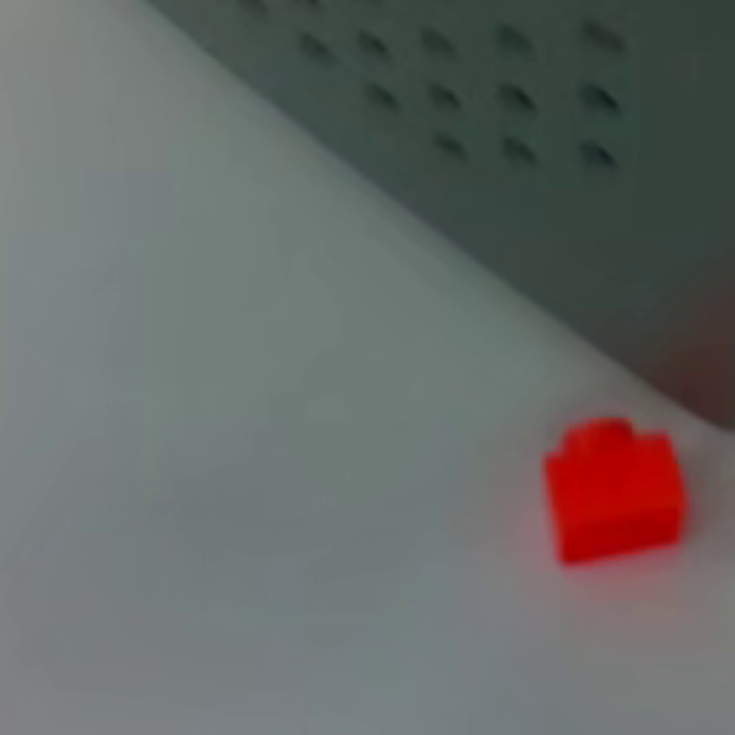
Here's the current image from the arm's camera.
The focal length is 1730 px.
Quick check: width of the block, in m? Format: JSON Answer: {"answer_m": 0.016}
